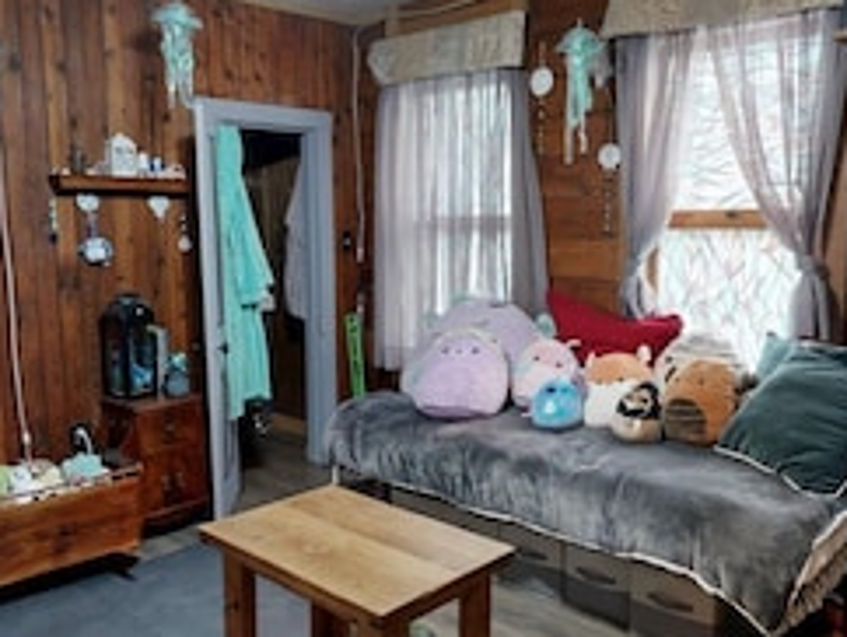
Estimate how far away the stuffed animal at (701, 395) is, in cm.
296.8
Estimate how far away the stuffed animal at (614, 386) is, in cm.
324.2
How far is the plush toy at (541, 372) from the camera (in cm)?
347.5
